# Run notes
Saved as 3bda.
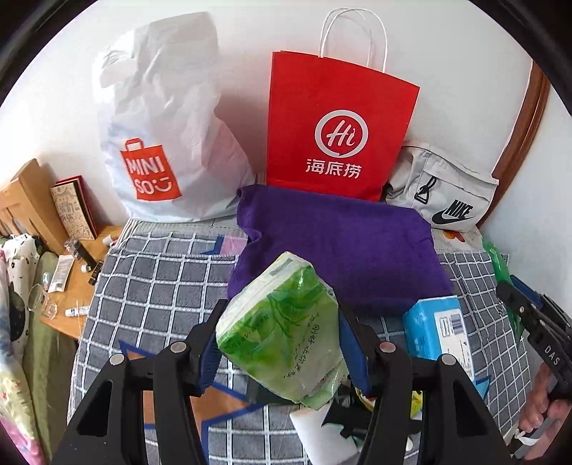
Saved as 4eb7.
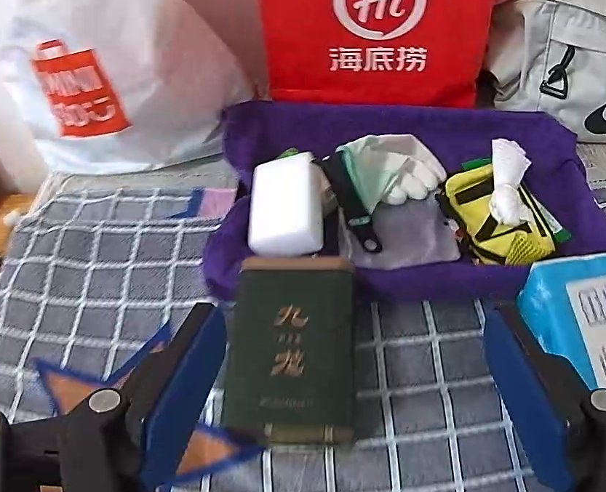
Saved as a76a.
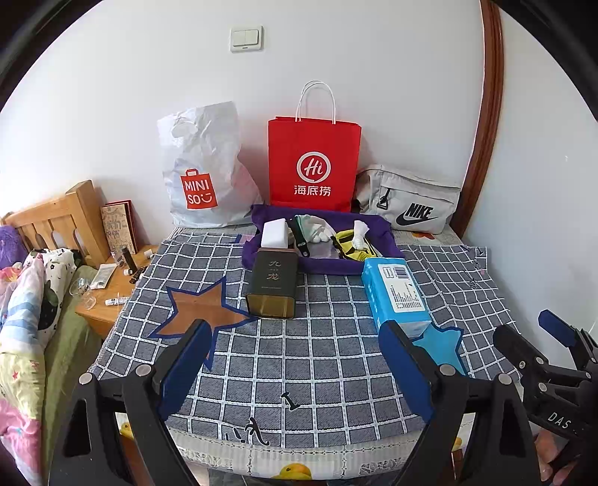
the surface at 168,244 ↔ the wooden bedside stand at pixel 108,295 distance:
0.358 m
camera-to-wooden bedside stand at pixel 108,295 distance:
0.585 m
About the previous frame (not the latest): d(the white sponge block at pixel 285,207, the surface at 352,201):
0.057 m
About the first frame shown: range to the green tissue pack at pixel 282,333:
0.089 m
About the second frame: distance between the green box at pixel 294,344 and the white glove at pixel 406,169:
0.213 m
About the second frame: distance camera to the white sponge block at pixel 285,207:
0.337 m
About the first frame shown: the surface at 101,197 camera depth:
0.484 m
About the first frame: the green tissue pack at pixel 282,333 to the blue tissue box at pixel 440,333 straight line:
0.252 m
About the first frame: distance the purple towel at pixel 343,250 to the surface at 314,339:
0.268 m
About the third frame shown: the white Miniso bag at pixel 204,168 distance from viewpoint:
0.450 m
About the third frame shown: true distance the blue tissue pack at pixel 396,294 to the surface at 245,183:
0.421 m
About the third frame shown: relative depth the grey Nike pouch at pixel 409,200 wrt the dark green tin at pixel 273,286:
0.210 m
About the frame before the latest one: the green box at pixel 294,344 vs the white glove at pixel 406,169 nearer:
the green box
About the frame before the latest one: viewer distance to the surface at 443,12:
0.363 m
